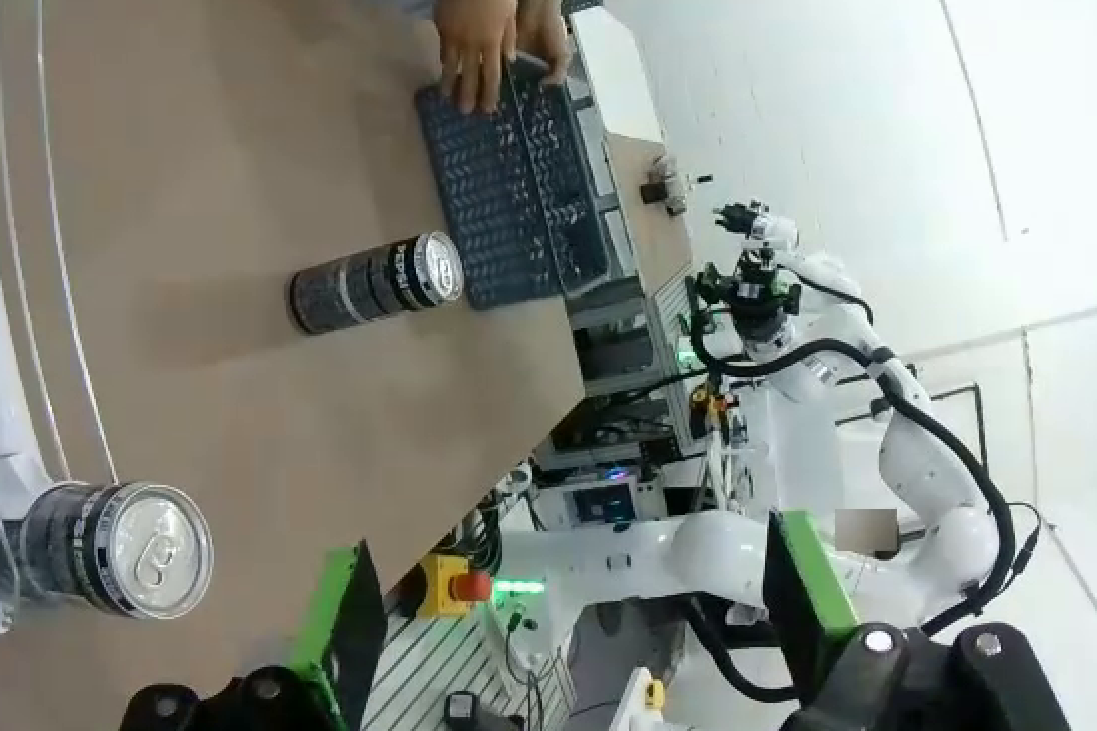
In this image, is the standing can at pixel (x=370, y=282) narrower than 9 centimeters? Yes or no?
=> Yes
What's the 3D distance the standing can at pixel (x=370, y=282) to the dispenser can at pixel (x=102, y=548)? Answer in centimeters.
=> approx 33.5 centimeters
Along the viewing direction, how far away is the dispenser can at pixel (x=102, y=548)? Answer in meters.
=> 0.229 meters from the camera.
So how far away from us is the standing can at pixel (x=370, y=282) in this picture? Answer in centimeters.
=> It's 53.8 centimeters away.
